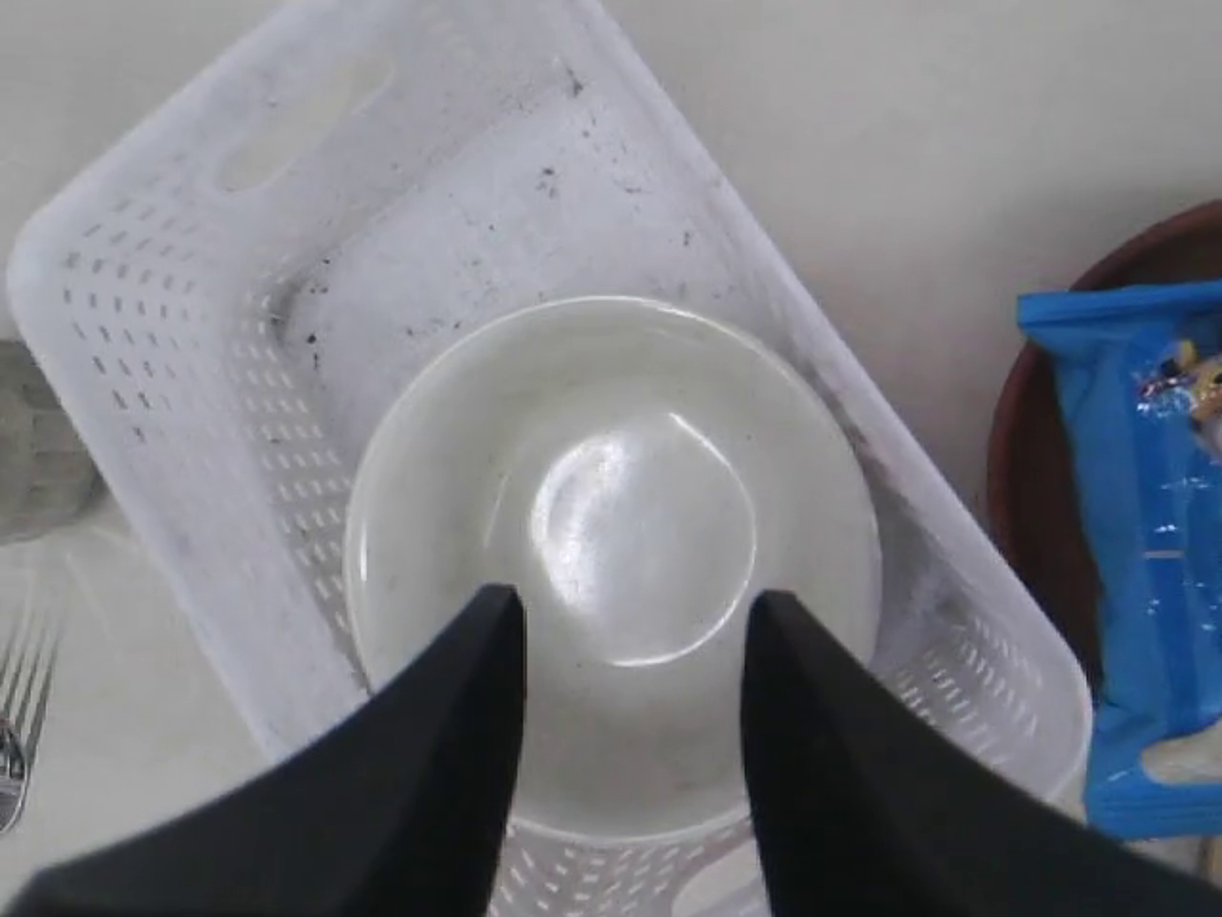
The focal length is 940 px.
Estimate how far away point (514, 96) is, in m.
0.28
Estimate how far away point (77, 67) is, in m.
0.32
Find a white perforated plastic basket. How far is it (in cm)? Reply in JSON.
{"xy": [231, 300], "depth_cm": 28.7}
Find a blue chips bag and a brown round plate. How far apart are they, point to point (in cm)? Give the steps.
Blue chips bag: pixel (1135, 352), depth ≈ 21.6 cm
Brown round plate: pixel (1033, 497), depth ≈ 24.3 cm
Gap in the image plane ≈ 3.7 cm
Depth gap = 24.3 - 21.6 = 2.7 cm
Total distance = √(gap in the image plane² + depth gap²) = √(3.7² + 2.7²) = 4.6 cm
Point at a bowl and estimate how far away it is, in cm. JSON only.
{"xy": [613, 457], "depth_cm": 27.5}
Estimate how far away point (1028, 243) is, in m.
0.25
